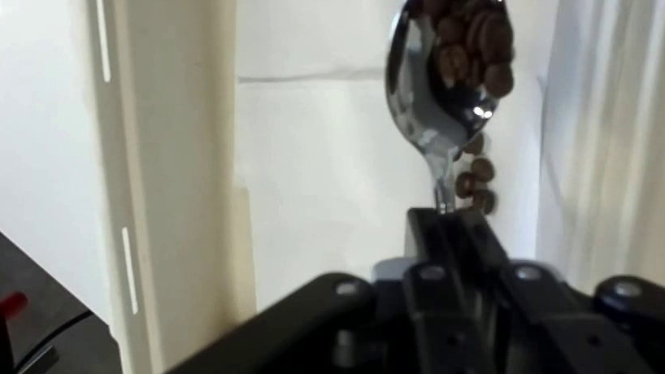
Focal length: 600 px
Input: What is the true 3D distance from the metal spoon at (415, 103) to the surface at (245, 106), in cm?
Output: 9.0cm
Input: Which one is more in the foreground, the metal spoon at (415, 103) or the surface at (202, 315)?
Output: the metal spoon at (415, 103)
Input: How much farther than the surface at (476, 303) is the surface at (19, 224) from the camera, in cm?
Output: 13.8cm
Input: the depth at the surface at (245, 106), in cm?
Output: 23.3cm
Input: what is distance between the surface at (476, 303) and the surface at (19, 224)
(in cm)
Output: 22.6cm
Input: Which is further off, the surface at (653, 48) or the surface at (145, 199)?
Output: the surface at (145, 199)
